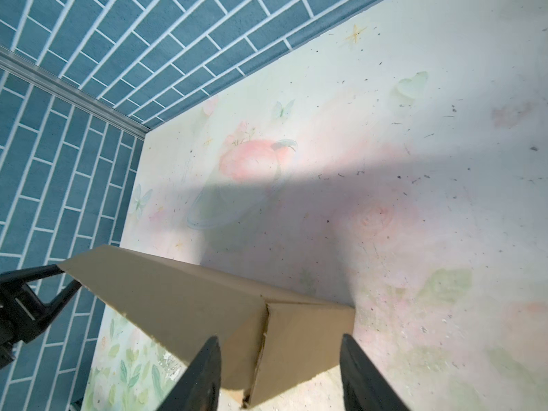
Please estimate the fingertips' distance from the cardboard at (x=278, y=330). (in meters) Number only.

0.052

